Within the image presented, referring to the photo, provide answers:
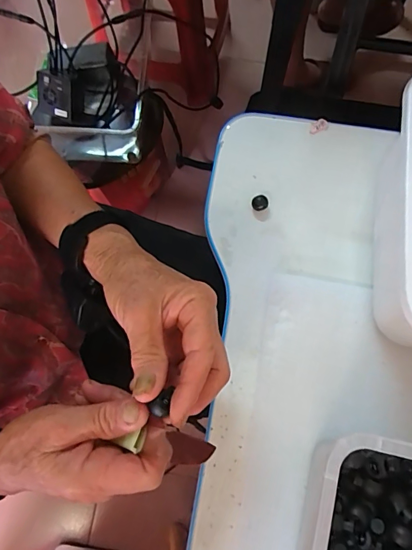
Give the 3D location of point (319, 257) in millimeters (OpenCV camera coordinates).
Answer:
(121, -19, 418)

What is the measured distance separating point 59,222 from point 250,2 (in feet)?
4.55

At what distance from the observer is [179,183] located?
1138 millimetres

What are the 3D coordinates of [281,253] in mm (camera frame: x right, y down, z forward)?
(80, -23, 420)

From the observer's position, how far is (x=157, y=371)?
257mm

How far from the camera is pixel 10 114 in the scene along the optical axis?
0.36 meters

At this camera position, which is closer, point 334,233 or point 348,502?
point 348,502

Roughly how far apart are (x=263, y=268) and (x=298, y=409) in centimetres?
14.5

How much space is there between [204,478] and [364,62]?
4.196 feet

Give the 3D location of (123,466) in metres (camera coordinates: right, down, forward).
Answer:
(-0.052, 0.120, 0.245)

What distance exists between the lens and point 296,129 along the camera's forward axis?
46.0 centimetres

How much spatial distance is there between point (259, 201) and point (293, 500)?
29.5cm

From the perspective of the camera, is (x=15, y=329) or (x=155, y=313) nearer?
(x=155, y=313)

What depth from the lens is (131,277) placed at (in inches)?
11.11

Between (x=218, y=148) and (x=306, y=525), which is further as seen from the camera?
(x=218, y=148)

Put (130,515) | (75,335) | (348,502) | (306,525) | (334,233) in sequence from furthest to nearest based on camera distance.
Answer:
(130,515)
(75,335)
(334,233)
(306,525)
(348,502)

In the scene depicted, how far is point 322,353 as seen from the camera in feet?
1.29

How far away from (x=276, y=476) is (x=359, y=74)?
50.44 inches

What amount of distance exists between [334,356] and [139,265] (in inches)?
8.75

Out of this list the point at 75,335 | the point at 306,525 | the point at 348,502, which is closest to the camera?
the point at 348,502

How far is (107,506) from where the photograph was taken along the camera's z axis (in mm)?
1009

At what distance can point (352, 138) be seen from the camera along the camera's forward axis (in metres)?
0.45

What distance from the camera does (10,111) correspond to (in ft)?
1.19
